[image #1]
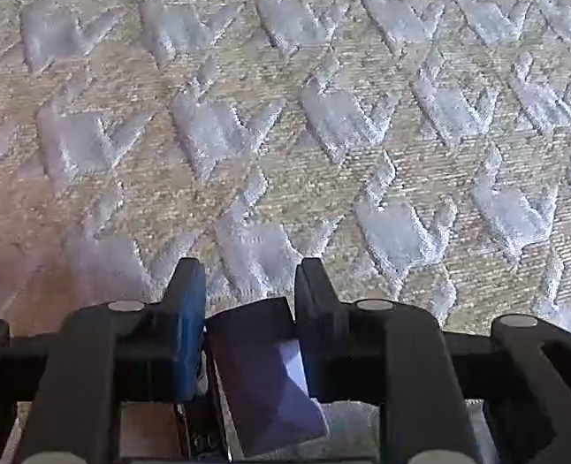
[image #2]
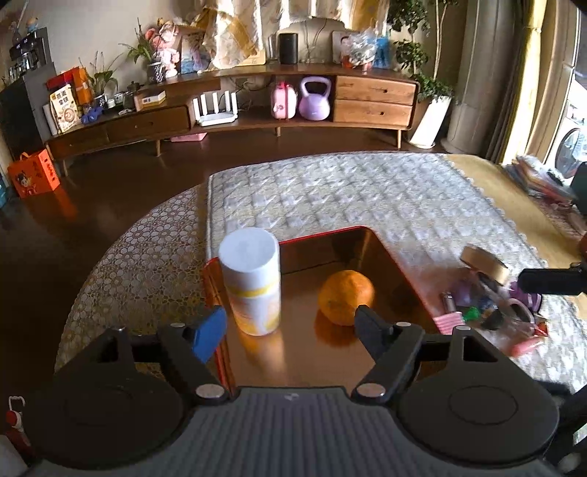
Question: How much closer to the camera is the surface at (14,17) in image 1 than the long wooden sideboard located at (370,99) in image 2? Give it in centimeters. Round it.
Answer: 117 cm

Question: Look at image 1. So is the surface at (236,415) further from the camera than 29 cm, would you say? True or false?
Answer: False

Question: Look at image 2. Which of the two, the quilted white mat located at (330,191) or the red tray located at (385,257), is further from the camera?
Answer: The quilted white mat

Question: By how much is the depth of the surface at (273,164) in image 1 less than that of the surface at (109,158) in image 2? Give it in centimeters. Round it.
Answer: 138 cm

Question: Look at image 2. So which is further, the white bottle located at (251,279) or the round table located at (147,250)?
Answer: The round table

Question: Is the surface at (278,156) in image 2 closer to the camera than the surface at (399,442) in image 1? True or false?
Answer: False

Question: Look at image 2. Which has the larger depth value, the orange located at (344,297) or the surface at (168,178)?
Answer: The surface at (168,178)

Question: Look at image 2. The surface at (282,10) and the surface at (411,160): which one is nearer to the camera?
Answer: The surface at (411,160)

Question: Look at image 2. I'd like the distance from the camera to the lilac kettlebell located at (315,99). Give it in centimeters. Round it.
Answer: 139 cm

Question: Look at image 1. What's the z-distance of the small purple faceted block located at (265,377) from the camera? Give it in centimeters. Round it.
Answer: 15 cm

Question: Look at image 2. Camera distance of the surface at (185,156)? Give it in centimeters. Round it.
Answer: 154 cm

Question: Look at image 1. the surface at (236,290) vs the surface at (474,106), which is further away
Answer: The surface at (474,106)

